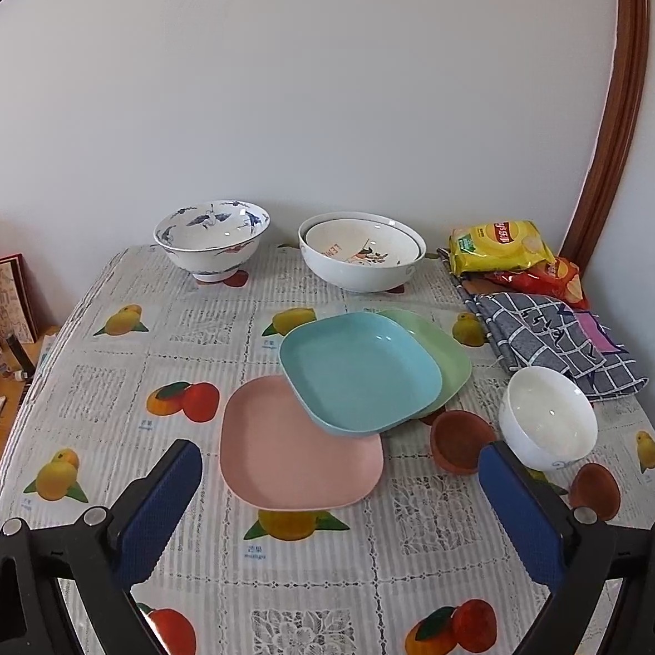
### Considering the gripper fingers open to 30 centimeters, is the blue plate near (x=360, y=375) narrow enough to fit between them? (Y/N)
Y

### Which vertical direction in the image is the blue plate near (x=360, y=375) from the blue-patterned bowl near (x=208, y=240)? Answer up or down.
down

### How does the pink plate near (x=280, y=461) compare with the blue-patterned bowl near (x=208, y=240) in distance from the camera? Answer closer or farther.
closer

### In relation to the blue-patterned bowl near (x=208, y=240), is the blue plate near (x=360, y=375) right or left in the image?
right

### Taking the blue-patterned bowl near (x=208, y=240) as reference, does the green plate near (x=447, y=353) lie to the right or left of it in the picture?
right

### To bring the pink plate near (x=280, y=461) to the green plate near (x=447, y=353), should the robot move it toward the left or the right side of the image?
right

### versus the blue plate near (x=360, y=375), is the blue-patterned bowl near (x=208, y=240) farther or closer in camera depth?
farther

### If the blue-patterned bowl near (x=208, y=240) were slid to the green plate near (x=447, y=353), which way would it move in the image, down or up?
down

